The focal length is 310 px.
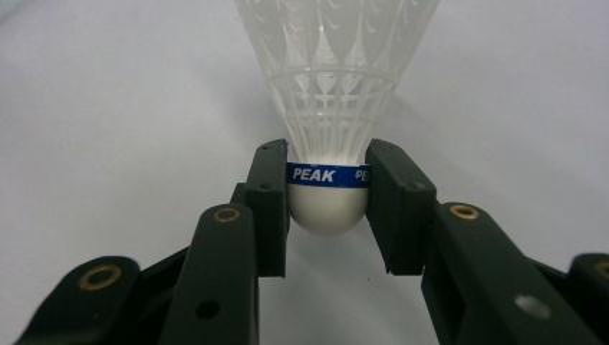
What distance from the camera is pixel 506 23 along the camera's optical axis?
14.4 centimetres

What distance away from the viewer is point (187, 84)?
0.492 feet

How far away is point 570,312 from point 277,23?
0.279ft

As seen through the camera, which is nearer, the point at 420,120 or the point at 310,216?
the point at 310,216

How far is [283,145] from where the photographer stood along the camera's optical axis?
0.108 metres

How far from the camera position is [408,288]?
119 millimetres

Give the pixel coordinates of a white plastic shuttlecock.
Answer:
(331, 86)

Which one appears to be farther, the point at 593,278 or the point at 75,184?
the point at 75,184

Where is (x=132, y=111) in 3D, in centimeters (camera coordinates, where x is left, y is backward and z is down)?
(8.2, -14.9, -2.9)

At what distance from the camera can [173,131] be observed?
14.4 cm

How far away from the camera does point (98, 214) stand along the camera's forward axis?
13.7 cm

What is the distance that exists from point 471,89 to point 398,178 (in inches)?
3.32

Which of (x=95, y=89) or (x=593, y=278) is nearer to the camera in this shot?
(x=593, y=278)

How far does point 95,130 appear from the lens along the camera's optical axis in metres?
0.148

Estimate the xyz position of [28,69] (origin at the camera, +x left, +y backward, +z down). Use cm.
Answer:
(14.2, -16.0, -5.3)

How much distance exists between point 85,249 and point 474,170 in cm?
16.8

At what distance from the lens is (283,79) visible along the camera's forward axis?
0.291 feet

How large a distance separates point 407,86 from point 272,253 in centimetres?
10.0
